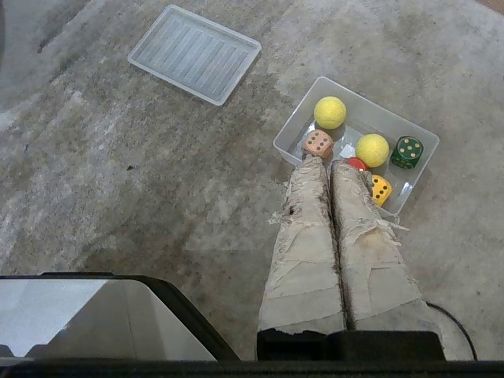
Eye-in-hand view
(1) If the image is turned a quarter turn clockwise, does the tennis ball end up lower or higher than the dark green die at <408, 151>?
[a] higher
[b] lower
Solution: a
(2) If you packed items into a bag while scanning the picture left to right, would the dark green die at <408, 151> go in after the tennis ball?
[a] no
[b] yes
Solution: b
